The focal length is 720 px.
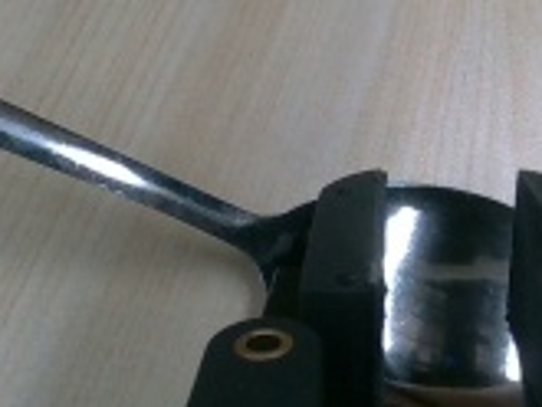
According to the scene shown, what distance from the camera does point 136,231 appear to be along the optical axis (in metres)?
0.12

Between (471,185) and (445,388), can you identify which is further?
(471,185)

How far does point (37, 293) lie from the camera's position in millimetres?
115

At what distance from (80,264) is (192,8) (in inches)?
2.03

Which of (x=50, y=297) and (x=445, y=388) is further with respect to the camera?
(x=50, y=297)

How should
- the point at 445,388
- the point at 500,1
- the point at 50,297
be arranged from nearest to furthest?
the point at 445,388 → the point at 50,297 → the point at 500,1

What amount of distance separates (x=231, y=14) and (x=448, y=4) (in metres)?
0.04

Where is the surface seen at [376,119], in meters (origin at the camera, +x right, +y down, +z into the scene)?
(0.019, -0.015, 0.127)

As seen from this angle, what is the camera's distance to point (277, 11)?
0.14 metres

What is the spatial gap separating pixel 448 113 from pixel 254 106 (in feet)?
0.12

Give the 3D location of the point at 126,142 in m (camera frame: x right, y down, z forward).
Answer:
(-0.024, -0.010, 0.125)

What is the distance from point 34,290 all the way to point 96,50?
0.04 metres

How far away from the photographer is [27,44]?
0.13 meters

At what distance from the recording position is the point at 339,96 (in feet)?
0.42

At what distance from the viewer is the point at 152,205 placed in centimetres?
11.6

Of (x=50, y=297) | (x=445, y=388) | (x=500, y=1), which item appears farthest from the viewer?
(x=500, y=1)

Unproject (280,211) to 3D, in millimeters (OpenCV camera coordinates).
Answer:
(2, 1, 120)

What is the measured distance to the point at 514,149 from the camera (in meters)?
0.12

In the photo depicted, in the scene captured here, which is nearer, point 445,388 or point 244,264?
point 445,388

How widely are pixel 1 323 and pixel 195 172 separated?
37mm

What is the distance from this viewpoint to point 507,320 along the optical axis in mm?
90

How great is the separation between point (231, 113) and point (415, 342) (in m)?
0.06

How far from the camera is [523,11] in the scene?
136 millimetres
